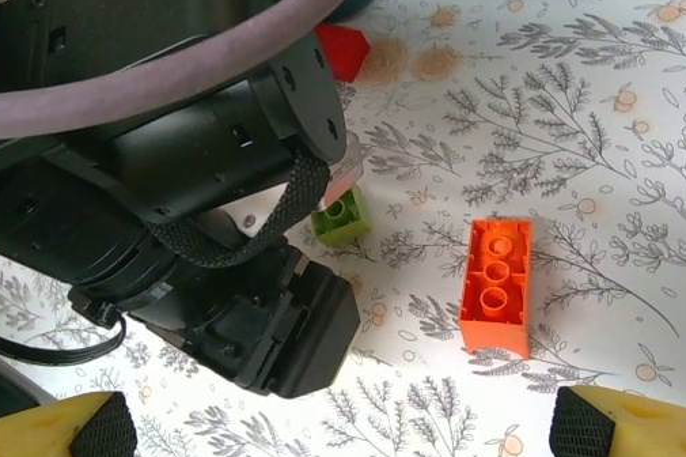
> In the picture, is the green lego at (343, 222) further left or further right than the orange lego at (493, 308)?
Left
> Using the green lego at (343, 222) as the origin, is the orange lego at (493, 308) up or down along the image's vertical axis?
Down
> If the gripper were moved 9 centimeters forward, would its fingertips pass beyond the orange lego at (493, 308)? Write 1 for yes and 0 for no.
0
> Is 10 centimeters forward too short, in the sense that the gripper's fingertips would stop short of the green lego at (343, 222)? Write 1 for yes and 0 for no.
1
